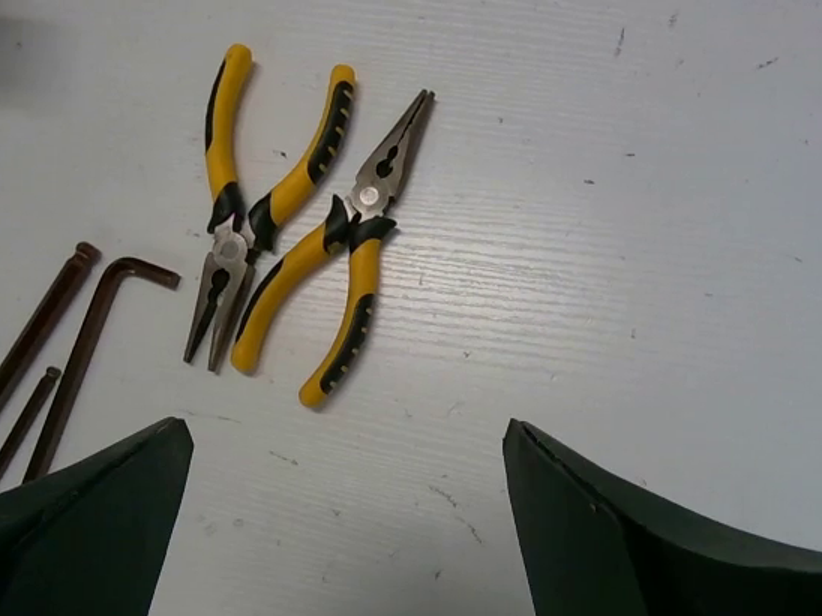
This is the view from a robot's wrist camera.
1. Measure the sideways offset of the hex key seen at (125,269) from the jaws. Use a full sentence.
To be in line with the hex key seen at (125,269), the fingertips should slide 124 mm left.
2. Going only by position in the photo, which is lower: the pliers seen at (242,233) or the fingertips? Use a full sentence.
The fingertips are lower in the photo.
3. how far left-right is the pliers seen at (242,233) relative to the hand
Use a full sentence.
The lateral move that lines the hand up with the pliers seen at (242,233) is 59 mm left.
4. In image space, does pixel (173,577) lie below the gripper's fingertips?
Yes.
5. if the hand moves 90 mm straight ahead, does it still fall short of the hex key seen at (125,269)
Yes
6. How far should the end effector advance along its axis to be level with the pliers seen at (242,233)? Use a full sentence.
Measured along the approach axis, the fingertips are short of the pliers seen at (242,233) by 156 mm.
